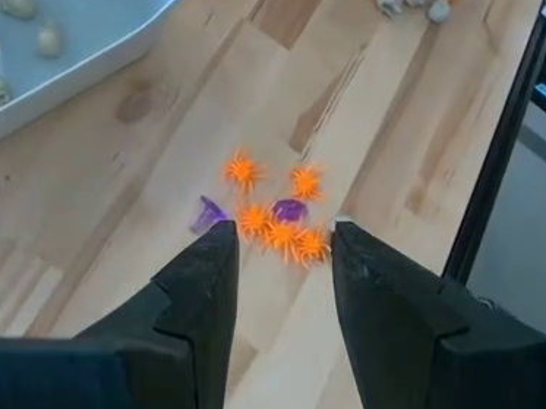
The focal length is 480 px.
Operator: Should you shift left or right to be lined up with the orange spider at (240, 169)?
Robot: From what I can see, left.
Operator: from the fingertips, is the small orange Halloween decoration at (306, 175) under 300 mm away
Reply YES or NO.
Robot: YES
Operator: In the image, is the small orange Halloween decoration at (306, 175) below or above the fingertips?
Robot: The small orange Halloween decoration at (306, 175) appears above the fingertips in the image.
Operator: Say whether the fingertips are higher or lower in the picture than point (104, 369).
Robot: The fingertips are higher in the picture.
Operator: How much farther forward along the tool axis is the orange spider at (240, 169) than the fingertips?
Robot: Close to 8 in.
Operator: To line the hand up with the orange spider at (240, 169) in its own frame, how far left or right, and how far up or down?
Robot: Move 1 in left and 2 in down.
